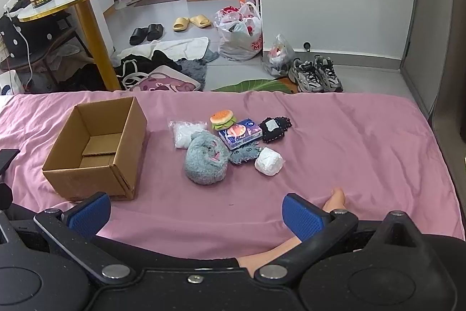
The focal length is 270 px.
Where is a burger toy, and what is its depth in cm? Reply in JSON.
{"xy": [224, 119], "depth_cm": 49.7}
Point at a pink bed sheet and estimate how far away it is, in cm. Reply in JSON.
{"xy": [370, 144], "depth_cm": 41.5}
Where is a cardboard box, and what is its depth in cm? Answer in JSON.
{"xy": [94, 154], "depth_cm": 52.5}
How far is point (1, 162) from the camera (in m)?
0.543
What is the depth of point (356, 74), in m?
1.248
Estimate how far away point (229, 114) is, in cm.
50.3
